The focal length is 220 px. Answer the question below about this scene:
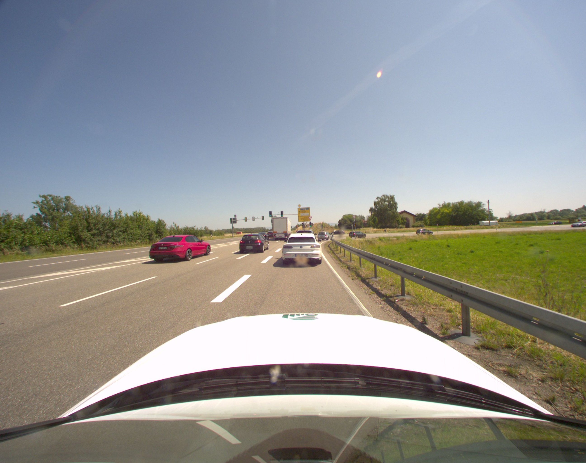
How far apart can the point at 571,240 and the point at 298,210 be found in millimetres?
43410

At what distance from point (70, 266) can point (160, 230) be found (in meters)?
23.8

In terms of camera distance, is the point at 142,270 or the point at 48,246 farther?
the point at 48,246

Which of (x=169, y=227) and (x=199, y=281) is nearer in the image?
(x=199, y=281)

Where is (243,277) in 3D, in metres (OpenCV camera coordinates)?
(-1.80, 1.58, 7.39)

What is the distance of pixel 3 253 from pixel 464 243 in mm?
52577

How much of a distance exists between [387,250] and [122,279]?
30.8 m

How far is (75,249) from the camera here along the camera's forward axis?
19910 millimetres

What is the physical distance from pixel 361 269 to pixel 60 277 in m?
11.2

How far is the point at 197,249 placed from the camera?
1357 cm

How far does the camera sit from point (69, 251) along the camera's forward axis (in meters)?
19.3

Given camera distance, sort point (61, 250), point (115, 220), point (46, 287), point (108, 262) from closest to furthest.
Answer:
point (46, 287), point (108, 262), point (61, 250), point (115, 220)

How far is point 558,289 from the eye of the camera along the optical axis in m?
11.0

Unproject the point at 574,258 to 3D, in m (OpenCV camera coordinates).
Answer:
(22.96, 2.35, 18.16)

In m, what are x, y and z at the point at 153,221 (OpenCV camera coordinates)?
(-22.43, -1.39, 34.18)

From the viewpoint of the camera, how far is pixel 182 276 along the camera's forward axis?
7.86 m

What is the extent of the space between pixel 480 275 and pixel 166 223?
38970mm

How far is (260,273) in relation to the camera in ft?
26.3

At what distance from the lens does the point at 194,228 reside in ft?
154

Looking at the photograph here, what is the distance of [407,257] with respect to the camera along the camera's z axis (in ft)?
77.6

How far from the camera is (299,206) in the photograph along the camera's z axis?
156 feet

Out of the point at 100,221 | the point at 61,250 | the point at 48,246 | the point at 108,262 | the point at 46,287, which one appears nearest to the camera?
the point at 46,287
